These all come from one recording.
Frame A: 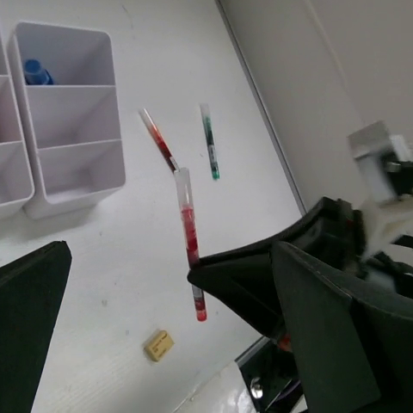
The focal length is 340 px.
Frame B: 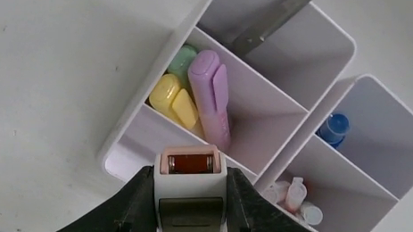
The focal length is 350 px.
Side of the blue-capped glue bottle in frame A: left.
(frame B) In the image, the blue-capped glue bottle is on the right.
